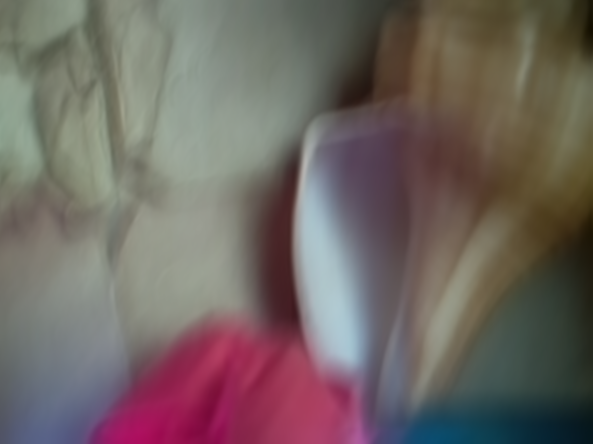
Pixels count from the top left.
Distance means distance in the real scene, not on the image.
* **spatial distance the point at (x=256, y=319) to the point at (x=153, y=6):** 0.048 metres
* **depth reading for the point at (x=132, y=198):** 0.079 metres
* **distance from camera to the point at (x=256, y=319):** 0.088 metres
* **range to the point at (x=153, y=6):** 0.080 metres
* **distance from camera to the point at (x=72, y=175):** 0.074 metres
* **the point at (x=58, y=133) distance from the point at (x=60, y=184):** 0.007 metres
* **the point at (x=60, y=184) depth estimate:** 0.073 metres
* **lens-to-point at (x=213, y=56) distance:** 0.086 metres
